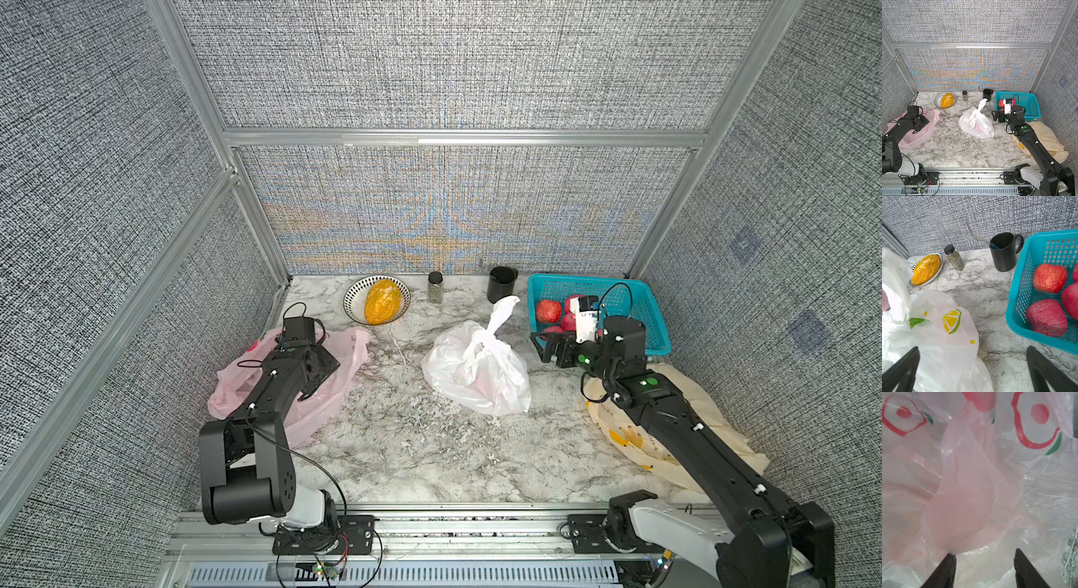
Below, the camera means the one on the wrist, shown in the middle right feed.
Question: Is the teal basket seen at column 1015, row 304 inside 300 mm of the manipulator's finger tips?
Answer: yes

